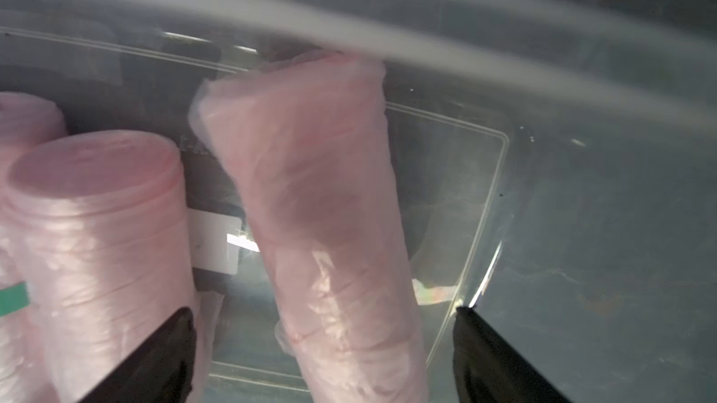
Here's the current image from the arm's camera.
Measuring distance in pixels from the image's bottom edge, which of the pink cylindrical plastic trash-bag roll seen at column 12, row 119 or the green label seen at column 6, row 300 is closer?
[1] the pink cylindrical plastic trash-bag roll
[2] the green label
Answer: 2
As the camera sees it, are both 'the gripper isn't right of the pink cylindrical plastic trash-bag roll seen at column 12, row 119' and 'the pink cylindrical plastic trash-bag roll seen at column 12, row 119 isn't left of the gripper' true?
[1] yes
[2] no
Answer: 2
